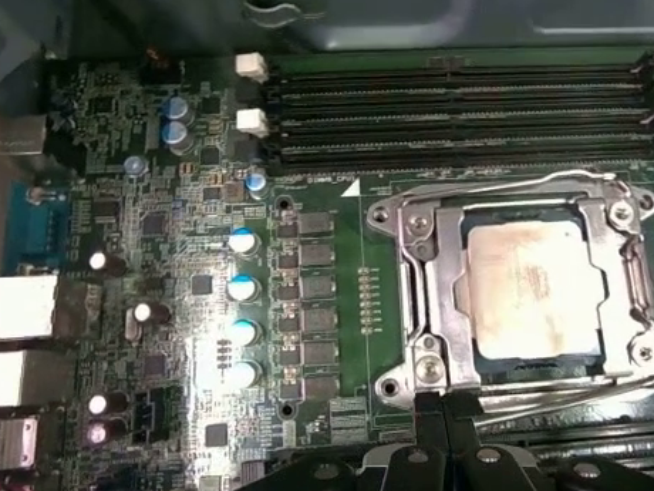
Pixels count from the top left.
breadth of the cpu cover (inches) = 1.8
distance camera to the cpu cover (inches) = 7.1
